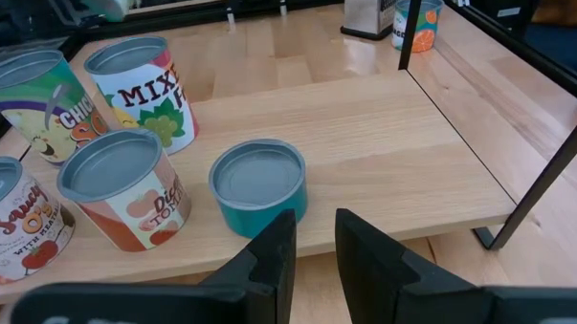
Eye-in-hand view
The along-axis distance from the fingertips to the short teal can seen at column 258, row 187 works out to 9.0 cm.
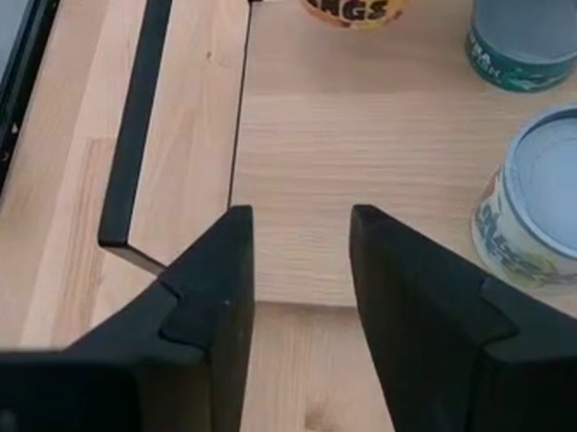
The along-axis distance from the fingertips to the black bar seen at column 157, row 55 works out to 11.5 cm.
